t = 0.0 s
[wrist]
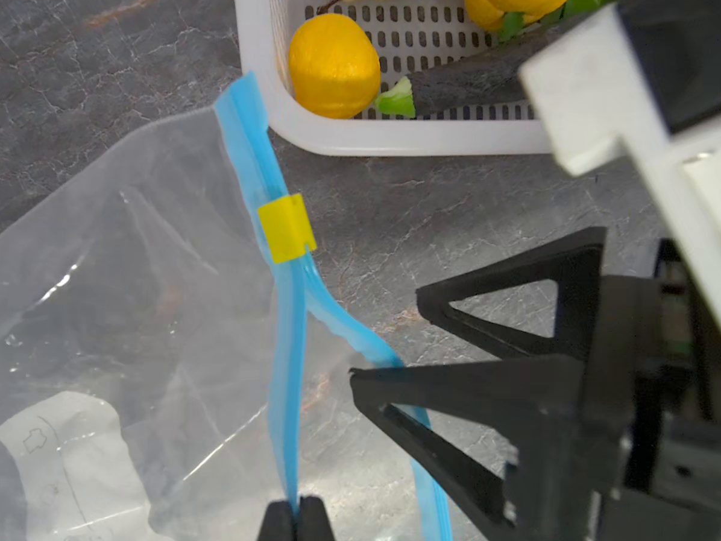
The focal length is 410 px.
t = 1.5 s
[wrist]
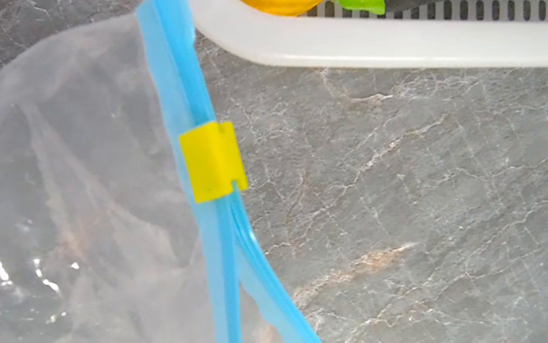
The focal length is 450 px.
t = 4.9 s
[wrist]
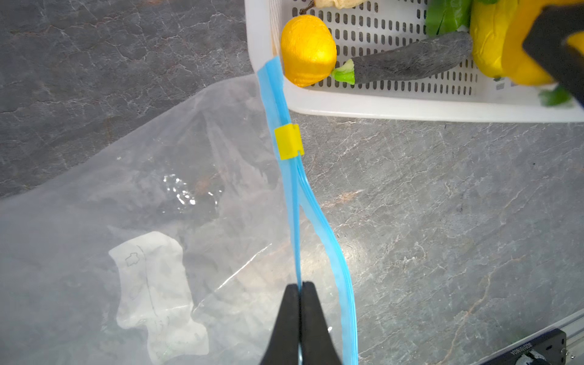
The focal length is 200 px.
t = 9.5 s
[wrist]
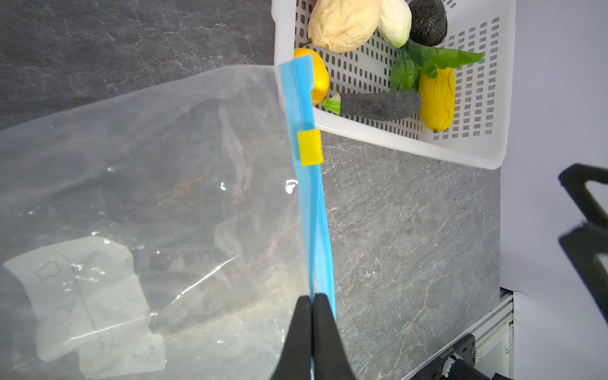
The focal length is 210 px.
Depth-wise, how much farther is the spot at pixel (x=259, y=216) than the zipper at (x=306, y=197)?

Close to 15.2 centimeters.

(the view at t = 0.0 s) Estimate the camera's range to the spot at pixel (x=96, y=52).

23.7 centimeters.

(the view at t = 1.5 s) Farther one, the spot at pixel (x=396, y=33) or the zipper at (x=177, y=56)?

Looks like the spot at pixel (x=396, y=33).

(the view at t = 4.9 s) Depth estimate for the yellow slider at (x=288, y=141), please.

Around 9.1 centimeters.

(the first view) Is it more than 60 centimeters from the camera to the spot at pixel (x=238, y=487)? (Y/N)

N

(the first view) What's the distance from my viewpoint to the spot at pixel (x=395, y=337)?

About 28.6 centimeters from the camera.

